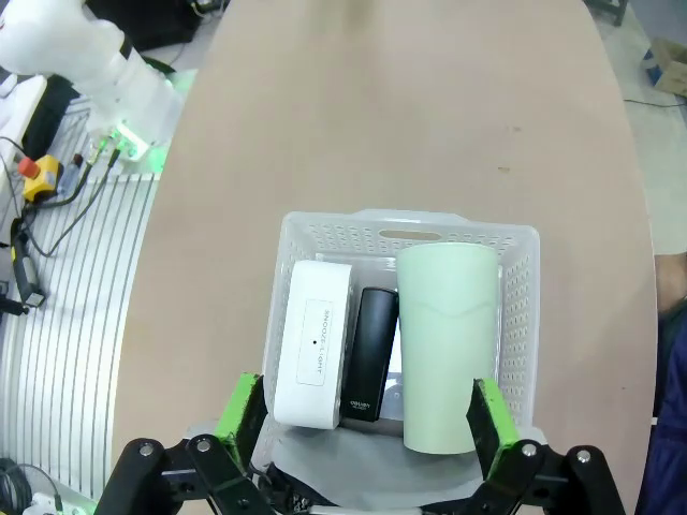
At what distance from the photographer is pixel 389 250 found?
0.345 m

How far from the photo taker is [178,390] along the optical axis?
349mm

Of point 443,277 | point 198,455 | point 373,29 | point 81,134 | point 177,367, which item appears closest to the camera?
point 198,455

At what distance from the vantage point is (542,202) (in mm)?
345

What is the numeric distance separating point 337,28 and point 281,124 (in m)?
0.149

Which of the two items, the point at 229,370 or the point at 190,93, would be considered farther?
the point at 190,93

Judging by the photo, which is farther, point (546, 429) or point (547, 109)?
point (547, 109)

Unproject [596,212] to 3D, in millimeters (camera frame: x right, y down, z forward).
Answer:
(258, -54, 337)

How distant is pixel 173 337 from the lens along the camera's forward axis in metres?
0.359

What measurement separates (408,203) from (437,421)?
19.8 cm

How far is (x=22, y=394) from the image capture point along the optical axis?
1.675 ft

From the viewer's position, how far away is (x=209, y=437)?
94 millimetres

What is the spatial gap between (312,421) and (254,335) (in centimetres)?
11.1

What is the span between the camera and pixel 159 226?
0.381 m

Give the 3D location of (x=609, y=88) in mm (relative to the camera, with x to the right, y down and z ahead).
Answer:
(323, -216, 360)

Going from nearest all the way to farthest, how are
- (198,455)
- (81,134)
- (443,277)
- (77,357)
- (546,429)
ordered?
(198,455) → (443,277) → (546,429) → (77,357) → (81,134)

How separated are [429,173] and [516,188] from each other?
0.088m

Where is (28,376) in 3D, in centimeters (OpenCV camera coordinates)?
(-57.3, 20.0, 51.5)

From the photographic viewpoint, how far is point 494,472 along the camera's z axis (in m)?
0.085

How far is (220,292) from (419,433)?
0.223 metres

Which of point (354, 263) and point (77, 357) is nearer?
point (354, 263)

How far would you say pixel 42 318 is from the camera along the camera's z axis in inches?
20.95

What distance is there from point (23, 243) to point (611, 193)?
914mm
